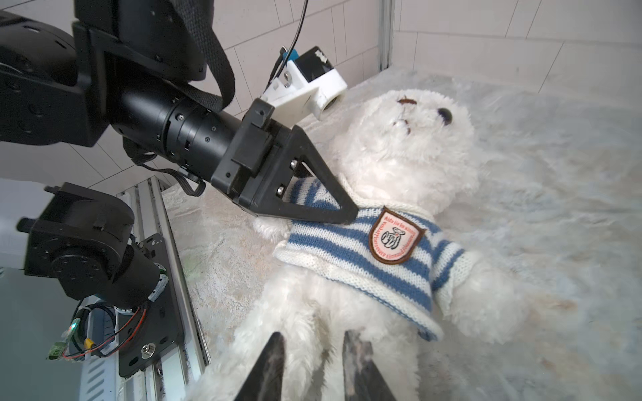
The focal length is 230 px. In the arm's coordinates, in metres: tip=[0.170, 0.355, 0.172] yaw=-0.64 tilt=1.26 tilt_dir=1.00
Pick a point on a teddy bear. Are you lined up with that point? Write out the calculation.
Teddy bear: pixel (364, 277)
Where the gripper would land if lowered vertically: (327, 381)
Gap right in the image ≈ 0.032 m
Gap up in the image ≈ 0.045 m
Image right, in the arm's axes = (cos(yaw), sin(yaw)) = (cos(-0.64), sin(-0.64)) = (0.802, -0.597)
Image up, in the arm's axes = (-sin(yaw), cos(yaw)) = (0.597, 0.802)
Move = gap right × image right + gap up × image up = 0.032 × (0.802, -0.597) + 0.045 × (0.597, 0.802) = (0.053, 0.017) m
Target = tip + move = (0.170, 0.355) + (0.053, 0.017) = (0.223, 0.372) m
Length of the move = √(0.053² + 0.017²) = 0.056 m
Lined up (within 0.02 m)? 0.056 ≥ 0.02, so no
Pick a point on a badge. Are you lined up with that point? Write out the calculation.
Badge: pixel (395, 234)
Where the gripper would land if lowered vertically: (327, 381)
Gap right in the image ≈ 0.058 m
Gap up in the image ≈ 0.072 m
Image right, in the arm's axes = (cos(yaw), sin(yaw)) = (cos(-0.64), sin(-0.64)) = (0.802, -0.597)
Image up, in the arm's axes = (-sin(yaw), cos(yaw)) = (0.597, 0.802)
Move = gap right × image right + gap up × image up = 0.058 × (0.802, -0.597) + 0.072 × (0.597, 0.802) = (0.089, 0.023) m
Target = tip + move = (0.170, 0.355) + (0.089, 0.023) = (0.259, 0.378) m
Length of the move = √(0.089² + 0.023²) = 0.092 m
Lined up (within 0.02 m)? 0.092 ≥ 0.02, so no
